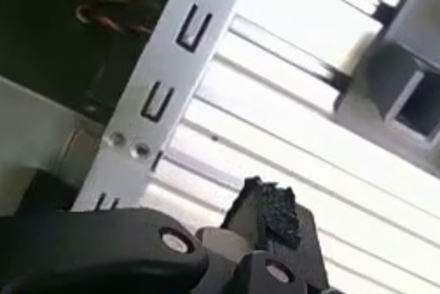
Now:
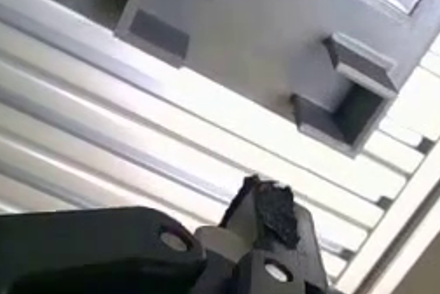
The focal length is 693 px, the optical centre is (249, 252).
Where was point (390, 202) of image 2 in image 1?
out of view
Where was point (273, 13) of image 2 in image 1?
out of view
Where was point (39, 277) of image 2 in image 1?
on the gripper
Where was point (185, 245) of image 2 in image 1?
on the gripper
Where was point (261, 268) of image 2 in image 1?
on the gripper
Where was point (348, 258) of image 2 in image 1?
out of view
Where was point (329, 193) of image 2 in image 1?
out of view
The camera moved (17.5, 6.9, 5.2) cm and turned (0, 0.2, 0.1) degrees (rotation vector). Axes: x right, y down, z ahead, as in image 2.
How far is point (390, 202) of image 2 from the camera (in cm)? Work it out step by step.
Match in image 1: out of view, so can't triangulate
Estimated depth: about 39.9 cm
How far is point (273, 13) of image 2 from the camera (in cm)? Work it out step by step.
Match in image 1: out of view, so can't triangulate
Estimated depth: about 32.9 cm
